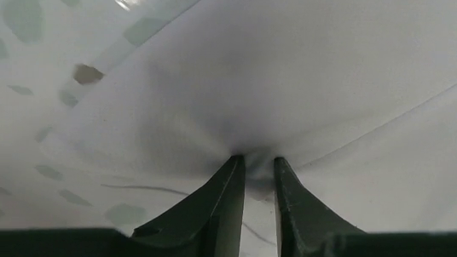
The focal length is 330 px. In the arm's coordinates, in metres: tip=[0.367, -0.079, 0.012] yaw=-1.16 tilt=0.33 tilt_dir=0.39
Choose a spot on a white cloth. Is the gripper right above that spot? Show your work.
White cloth: pixel (382, 29)
Where the gripper would land: (258, 162)
Error right in the image ≈ 0.045 m
Error up in the image ≈ 0.061 m
Image right, in the arm's axes = (cos(yaw), sin(yaw)) = (cos(-1.16), sin(-1.16)) = (0.399, -0.917)
Image up, in the arm's axes = (-sin(yaw), cos(yaw)) = (0.917, 0.399)
Move = error right · image right + error up · image up = 0.045 · (0.399, -0.917) + 0.061 · (0.917, 0.399) = (0.074, -0.017) m
Goal = tip + move = (0.367, -0.079) + (0.074, -0.017) = (0.441, -0.096) m
Distance to move = √(0.074² + (-0.017)²) = 0.076 m
Lined up (within 0.02 m)? 0.076 ≥ 0.02, so no
